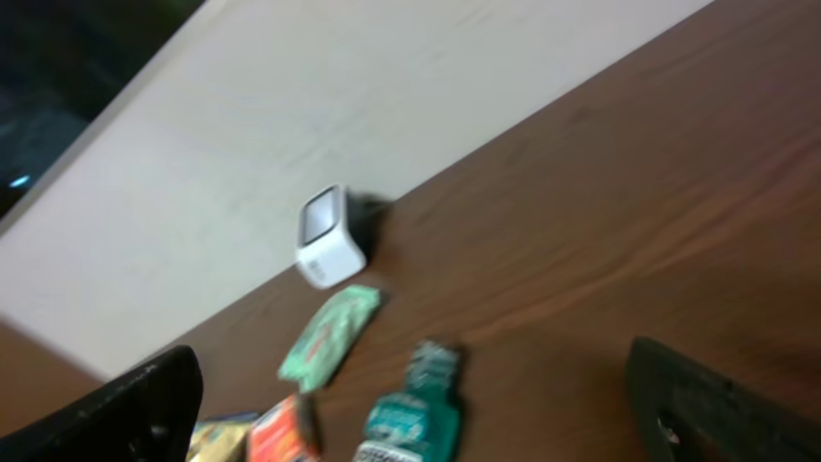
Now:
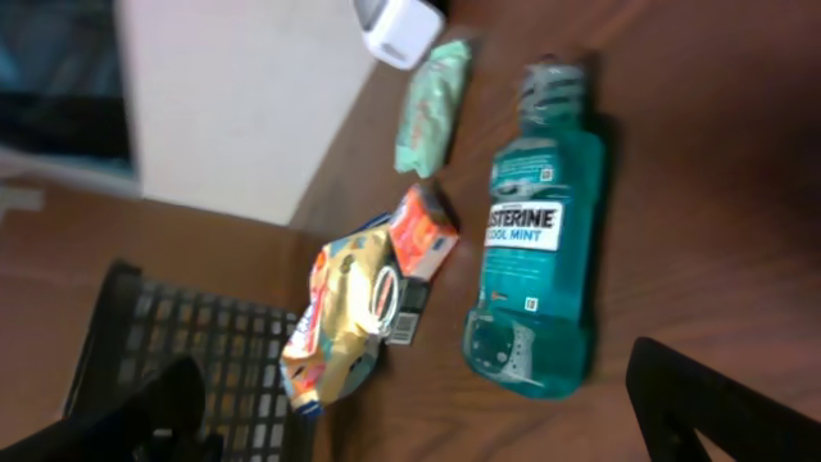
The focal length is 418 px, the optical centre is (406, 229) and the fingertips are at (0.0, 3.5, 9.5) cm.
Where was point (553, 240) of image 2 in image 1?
out of view
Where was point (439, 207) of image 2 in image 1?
[309, 424]
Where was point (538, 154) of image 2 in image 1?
[411, 412]
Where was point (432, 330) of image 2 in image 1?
out of view
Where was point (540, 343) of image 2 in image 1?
out of view
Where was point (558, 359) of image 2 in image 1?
out of view
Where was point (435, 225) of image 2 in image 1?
[300, 442]
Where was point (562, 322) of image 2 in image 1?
out of view
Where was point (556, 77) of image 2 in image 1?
[438, 357]
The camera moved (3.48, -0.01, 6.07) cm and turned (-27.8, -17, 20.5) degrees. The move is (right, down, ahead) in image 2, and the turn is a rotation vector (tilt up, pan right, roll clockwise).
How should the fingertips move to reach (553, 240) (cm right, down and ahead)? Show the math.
In image 1: out of view, so can't triangulate
Depth by eye ≈ 19.9 cm
Right of the camera = (x − centre x) × depth ÷ focal length = (553 − 406) × 19.9 ÷ 418 = 7.0 cm
Down from the camera = (y − centre y) × depth ÷ focal length = (240 − 229) × 19.9 ÷ 418 = 0.5 cm
Offset = (right, down, depth) − fingertips = (7.0, 0.5, 19.9) − (0.0, 3.5, 9.5) = (7.0, -3.0, 10.4) cm
Would the fingertips close on that exact spot? no
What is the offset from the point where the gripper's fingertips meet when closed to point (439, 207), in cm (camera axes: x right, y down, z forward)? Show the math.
In image 1: (309, 424)
Lens distortion: small
Corrected for the turn = (309, 424) rotated by (27.8, 17, -20.5) degrees = (470, 208)
Disparity in x = 470 − 439 = 31 px
Pixels from centre = 470 − 406 = 64 px
Depth = (focal length × move right − pixels from centre × move ahead) ÷ disparity = (418 × 3.48 − 64 × 6.07) ÷ 31 = (1454.64 − 388.48) ÷ 31 = 1066.16 ÷ 31 = 34.4 cm
Right of the camera = (x − centre x) × depth ÷ focal length = (439 − 406) × 34.4 ÷ 418 = 2.7 cm
Down from the camera = (y − centre y) × depth ÷ focal length = (207 − 229) × 34.4 ÷ 418 = -1.8 cm
Offset = (right, down, depth) − fingertips = (2.7, -1.8, 34.4) − (0.0, 3.5, 9.5) = (2.7, -5.3, 24.9) cm
Would the fingertips close on that exact spot? no
